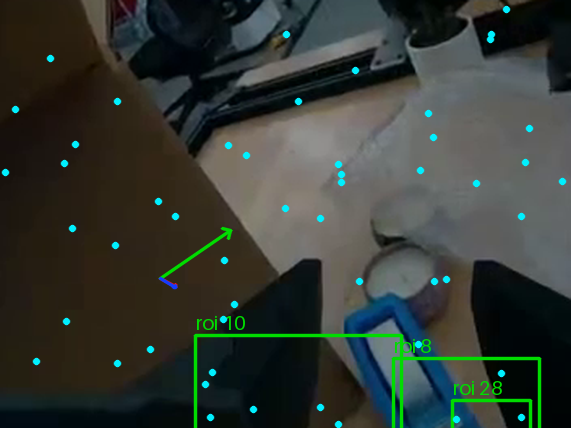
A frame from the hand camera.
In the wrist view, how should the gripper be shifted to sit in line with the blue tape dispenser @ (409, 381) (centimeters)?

Slide 2.4 centimeters to the right and 14.4 centimeters down.

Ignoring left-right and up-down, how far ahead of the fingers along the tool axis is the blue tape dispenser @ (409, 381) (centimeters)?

14.1 centimeters more.

